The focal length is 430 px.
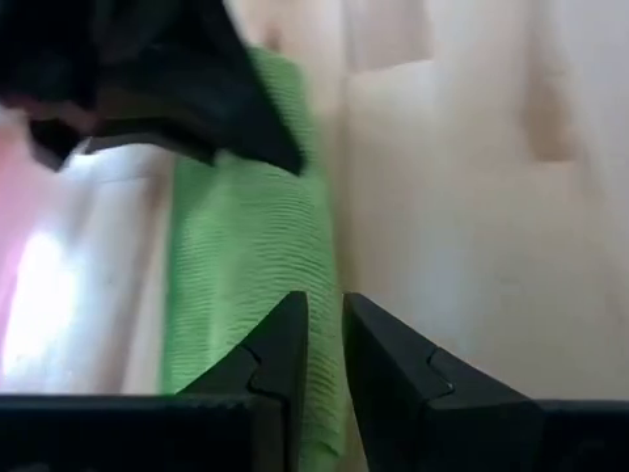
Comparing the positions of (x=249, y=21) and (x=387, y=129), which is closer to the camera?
(x=387, y=129)

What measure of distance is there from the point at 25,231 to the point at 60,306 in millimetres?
60

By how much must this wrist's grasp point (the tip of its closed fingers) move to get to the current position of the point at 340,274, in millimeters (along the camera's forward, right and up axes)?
(54, 5, 5)

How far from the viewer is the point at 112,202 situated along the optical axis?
0.704 ft

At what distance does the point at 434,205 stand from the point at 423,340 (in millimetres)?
95

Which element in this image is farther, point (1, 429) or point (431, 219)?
point (431, 219)

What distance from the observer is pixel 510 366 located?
0.132 m

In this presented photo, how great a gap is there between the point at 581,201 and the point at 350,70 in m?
0.115

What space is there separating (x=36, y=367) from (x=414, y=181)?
0.186 metres

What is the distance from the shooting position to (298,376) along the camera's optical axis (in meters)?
0.074

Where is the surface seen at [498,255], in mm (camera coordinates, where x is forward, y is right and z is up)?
(150, 64, -7)

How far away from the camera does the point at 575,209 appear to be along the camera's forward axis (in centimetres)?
15.0

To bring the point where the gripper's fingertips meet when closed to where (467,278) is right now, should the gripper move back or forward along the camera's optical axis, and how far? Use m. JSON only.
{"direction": "forward", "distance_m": 0.040}

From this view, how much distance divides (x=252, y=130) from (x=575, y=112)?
123mm

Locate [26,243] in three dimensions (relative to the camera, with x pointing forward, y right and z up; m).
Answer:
(0.221, -0.156, -0.004)

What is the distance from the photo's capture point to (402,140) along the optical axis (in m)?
0.181

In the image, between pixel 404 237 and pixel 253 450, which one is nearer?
pixel 253 450

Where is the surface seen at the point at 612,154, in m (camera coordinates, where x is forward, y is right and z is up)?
(0.154, 0.105, 0.029)

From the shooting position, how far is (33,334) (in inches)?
7.61

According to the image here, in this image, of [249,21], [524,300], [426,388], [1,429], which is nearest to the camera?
[1,429]

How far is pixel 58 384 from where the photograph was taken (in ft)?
0.584

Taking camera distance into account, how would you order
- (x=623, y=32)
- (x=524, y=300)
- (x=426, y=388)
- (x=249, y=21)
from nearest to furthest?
(x=426, y=388) < (x=524, y=300) < (x=623, y=32) < (x=249, y=21)

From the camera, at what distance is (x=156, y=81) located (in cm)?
12.9

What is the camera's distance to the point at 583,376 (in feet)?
0.410

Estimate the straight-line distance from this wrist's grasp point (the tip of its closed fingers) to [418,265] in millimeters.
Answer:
58

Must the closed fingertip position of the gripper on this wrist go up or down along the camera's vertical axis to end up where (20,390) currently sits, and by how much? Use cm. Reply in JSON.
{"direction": "down", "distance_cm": 5.0}

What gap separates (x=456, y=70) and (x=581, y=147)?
6.1 centimetres
